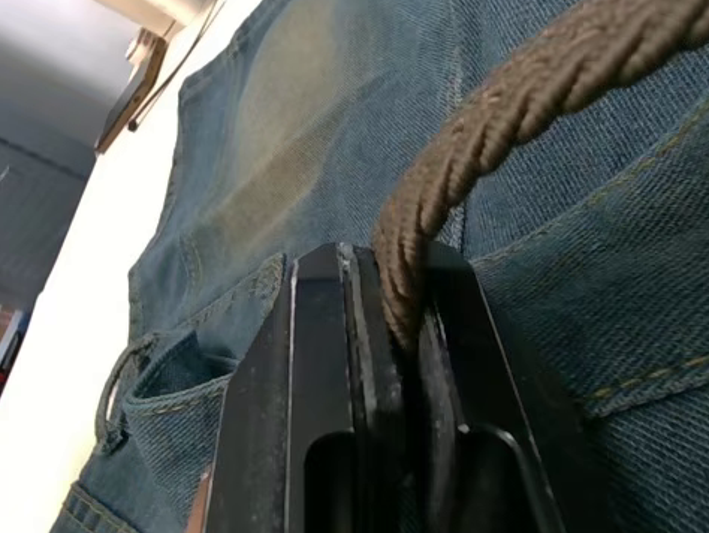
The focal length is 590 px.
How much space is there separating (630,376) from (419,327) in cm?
3.5

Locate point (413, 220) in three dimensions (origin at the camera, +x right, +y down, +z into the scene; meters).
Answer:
(0.007, -0.005, 0.071)

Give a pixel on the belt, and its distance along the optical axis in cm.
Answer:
(584, 42), 6.2 cm

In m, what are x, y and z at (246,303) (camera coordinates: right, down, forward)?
(-0.039, 0.013, 0.214)

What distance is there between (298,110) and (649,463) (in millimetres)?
214

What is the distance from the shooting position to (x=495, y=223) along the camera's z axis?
119 millimetres

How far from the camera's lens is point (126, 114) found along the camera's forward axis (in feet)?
2.370

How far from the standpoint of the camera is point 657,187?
0.293ft

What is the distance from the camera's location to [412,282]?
0.231ft

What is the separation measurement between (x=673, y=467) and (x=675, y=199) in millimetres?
37

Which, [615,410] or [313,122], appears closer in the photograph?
[615,410]

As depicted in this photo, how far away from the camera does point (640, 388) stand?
0.082 metres

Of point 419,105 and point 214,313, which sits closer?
point 419,105

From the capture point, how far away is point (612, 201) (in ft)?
0.309

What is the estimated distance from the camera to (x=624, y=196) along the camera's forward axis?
9.3 cm

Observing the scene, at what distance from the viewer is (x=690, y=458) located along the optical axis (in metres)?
0.074

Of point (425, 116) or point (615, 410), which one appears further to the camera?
point (425, 116)
